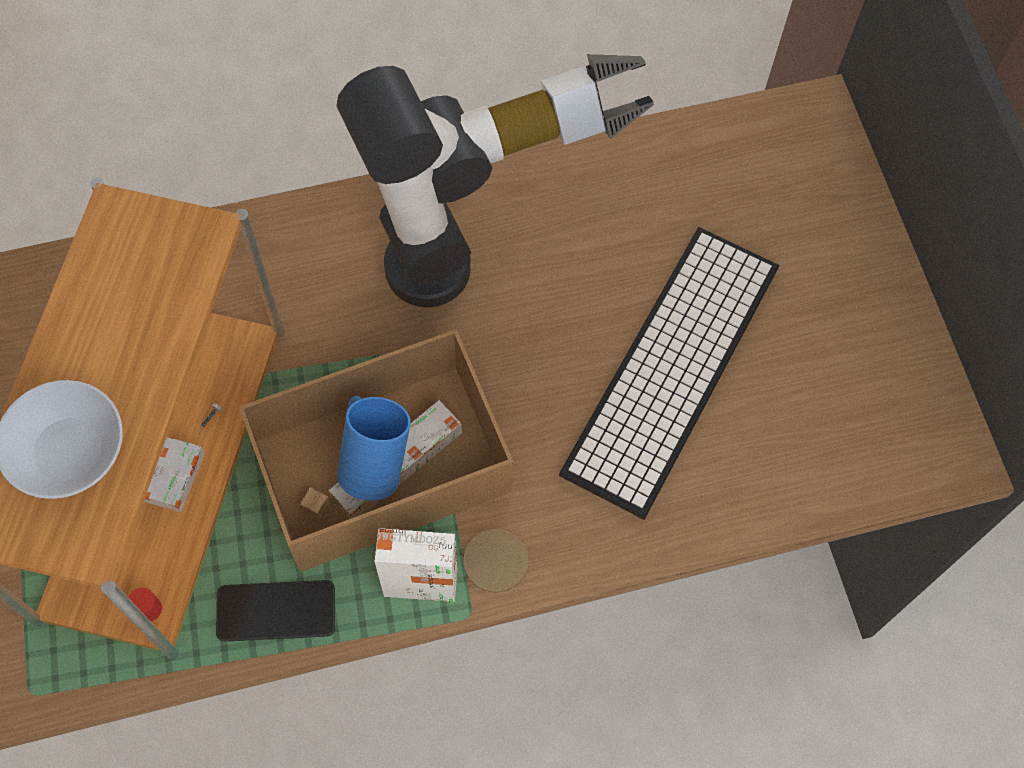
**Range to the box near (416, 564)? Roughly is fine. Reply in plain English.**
About 1.7 meters.

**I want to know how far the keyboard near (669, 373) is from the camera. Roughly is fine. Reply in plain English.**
Roughly 2.0 meters.

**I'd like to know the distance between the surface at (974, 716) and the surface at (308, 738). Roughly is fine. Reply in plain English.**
I'd say 1.2 meters.

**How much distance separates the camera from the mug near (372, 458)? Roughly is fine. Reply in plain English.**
Estimated at 1.8 meters.

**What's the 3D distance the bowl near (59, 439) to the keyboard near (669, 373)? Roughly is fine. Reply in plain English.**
approx 0.8 meters

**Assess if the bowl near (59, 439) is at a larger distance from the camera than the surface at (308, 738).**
No.

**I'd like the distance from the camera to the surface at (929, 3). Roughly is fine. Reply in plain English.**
Approximately 1.8 meters.

